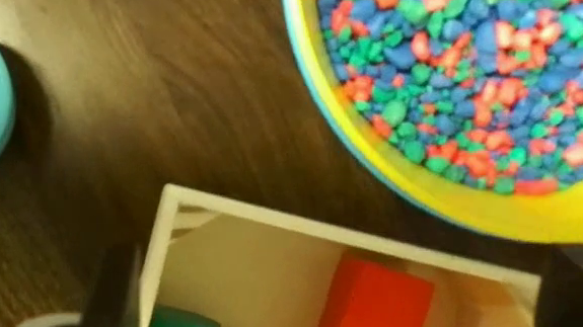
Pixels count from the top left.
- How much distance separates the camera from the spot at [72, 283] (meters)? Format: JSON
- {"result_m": 0.283}
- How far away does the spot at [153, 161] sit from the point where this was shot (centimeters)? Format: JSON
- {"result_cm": 29.2}
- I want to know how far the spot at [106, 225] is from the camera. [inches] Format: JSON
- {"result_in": 11.3}
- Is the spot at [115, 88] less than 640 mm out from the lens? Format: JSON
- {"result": true}
